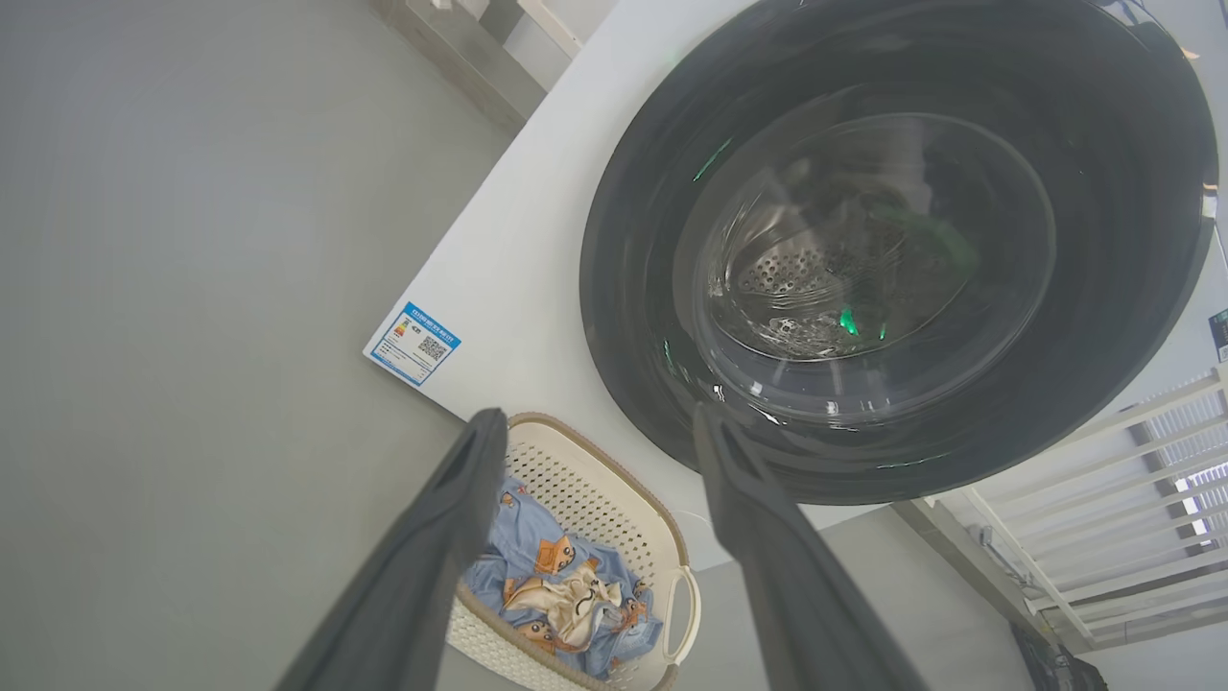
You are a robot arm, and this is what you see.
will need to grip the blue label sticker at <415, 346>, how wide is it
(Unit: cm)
6.4
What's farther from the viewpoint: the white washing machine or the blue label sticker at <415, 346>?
blue label sticker
